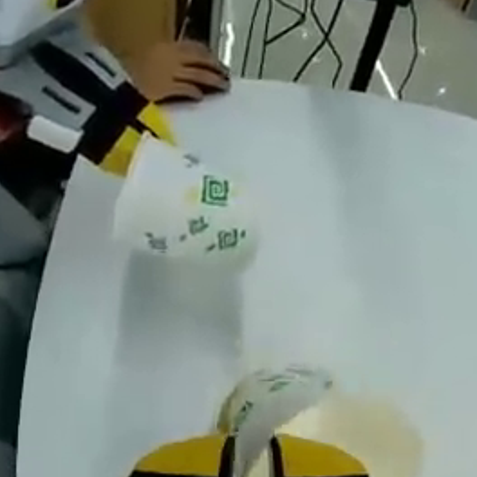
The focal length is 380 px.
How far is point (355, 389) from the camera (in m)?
0.279
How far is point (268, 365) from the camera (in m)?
0.281
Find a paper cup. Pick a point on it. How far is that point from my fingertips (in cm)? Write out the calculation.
Where the fingertips would meet: pixel (280, 401), depth ≈ 12.8 cm
Paper cup: pixel (179, 208), depth ≈ 19.4 cm
Forward = object depth − fingertip depth = 19.4 − 12.8 = 6.6 cm
Right of the fingertips ≈ -4.7 cm
Down from the fingertips ≈ -7.6 cm
Straight-line distance = √(forward² + right² + down²) = √(6.6² + (-4.7)² + (-7.6)²) = 11.1 cm
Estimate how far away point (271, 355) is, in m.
0.287
